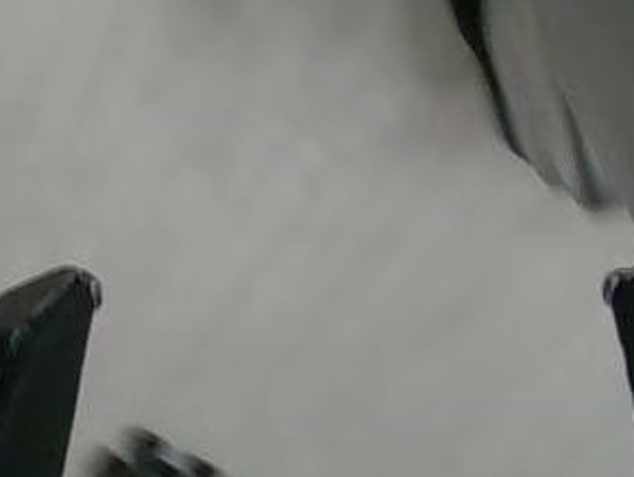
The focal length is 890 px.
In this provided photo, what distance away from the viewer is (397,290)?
0.643m

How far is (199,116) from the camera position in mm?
584

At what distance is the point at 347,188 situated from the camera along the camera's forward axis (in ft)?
1.980

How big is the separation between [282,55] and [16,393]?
0.499m

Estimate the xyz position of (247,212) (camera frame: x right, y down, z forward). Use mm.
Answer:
(-49, -18, 616)

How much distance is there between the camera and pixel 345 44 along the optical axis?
55.8 cm

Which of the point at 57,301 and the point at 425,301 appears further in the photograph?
the point at 425,301

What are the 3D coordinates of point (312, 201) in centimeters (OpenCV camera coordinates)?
(-0.3, -2.6, 60.9)

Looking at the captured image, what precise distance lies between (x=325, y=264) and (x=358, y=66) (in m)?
0.148

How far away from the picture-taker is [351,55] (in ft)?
1.839

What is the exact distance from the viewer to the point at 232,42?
565mm

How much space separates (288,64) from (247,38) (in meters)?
0.032

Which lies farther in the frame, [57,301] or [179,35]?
[179,35]

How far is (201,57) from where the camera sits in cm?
57.0

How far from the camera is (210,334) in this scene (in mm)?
672

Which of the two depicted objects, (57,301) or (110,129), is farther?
(110,129)

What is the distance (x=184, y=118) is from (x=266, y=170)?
0.216 feet

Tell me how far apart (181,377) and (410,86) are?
0.956 feet

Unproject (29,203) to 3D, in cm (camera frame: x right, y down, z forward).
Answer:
(-20.3, -2.5, 62.1)

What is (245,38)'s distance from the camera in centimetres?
56.4

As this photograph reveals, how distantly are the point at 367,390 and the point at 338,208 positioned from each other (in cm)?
15.9
